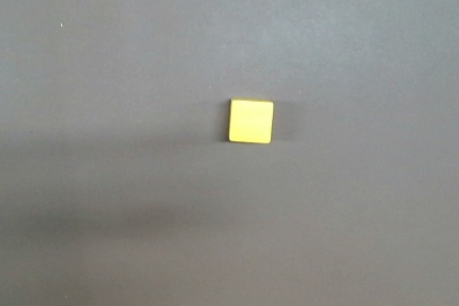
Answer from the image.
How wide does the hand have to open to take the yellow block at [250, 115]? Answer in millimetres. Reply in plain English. Side to side, the width of the yellow block at [250, 115] is about 51 millimetres.
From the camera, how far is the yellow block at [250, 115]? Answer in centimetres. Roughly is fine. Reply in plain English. Along the camera's viewing axis, the yellow block at [250, 115] is 53 centimetres out.
